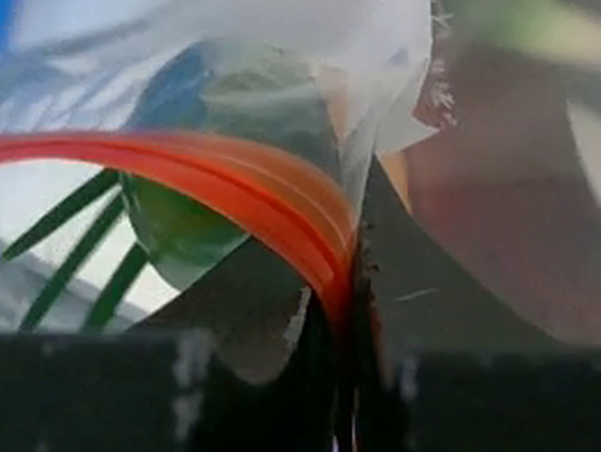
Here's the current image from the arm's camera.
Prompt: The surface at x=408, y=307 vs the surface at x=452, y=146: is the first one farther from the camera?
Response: No.

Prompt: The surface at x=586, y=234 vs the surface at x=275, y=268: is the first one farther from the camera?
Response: Yes.

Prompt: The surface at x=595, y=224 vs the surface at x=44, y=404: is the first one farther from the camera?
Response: Yes.

